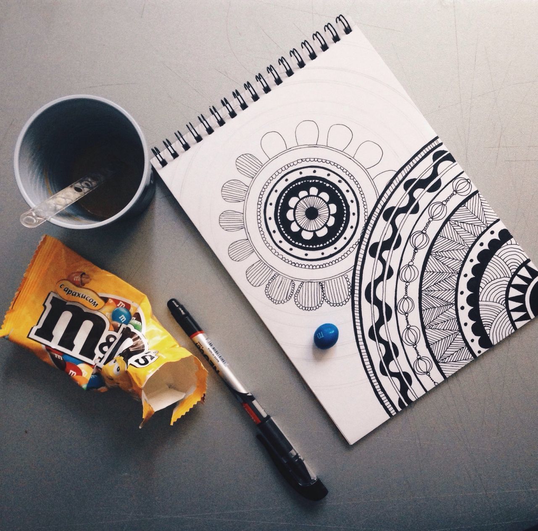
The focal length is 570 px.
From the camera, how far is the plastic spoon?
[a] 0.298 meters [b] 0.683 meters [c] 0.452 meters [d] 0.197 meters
a
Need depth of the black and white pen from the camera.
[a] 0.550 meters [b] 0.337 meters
b
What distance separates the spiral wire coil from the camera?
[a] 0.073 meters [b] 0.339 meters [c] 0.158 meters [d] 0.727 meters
b
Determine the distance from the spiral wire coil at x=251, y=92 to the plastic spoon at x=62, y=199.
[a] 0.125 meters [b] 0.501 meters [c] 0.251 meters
a
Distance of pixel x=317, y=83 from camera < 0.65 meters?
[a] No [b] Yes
b
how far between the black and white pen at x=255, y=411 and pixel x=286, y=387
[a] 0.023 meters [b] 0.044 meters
a
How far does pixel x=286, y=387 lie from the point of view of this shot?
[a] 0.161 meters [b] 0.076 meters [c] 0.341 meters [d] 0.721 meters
c
